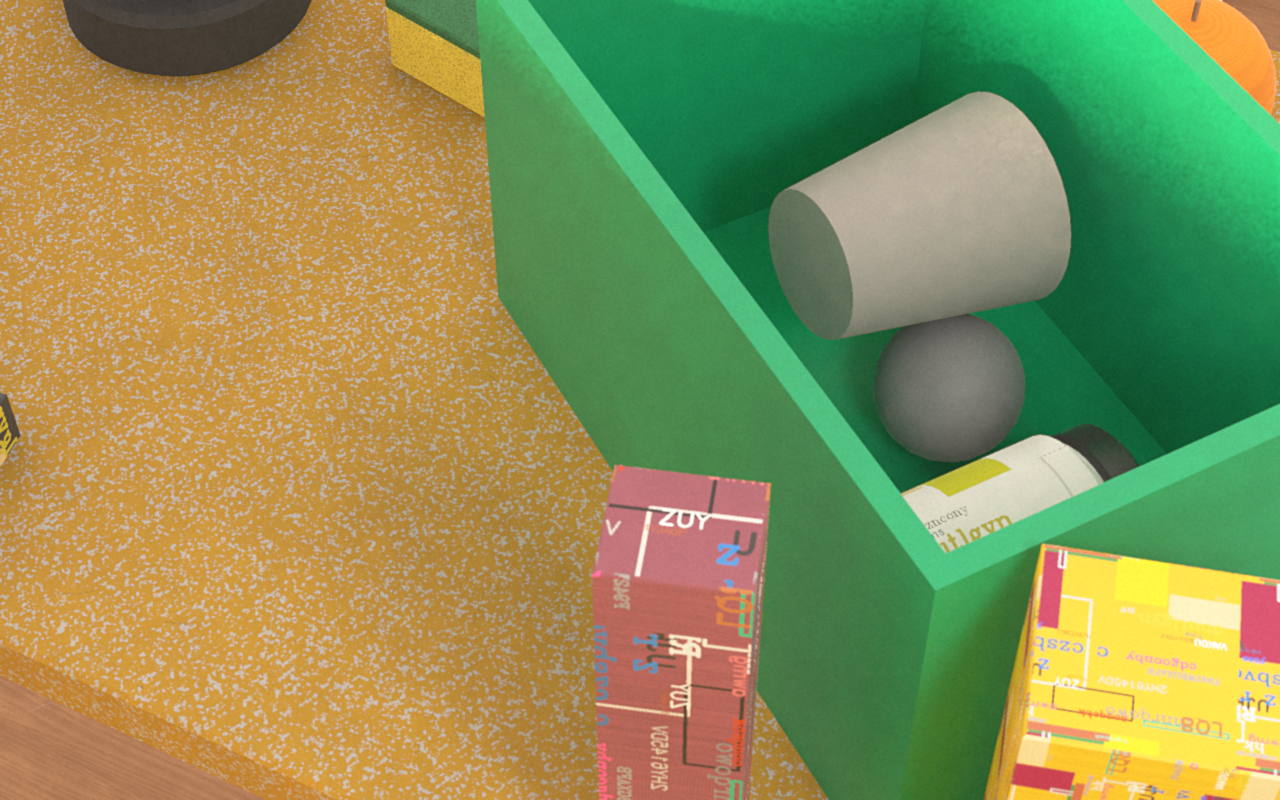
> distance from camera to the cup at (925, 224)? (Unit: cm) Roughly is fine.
79
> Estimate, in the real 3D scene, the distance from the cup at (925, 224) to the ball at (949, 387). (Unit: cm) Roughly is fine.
6
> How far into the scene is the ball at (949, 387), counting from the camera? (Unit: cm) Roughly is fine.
82
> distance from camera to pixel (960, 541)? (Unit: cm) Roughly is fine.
75
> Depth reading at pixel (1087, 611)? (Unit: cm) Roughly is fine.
60
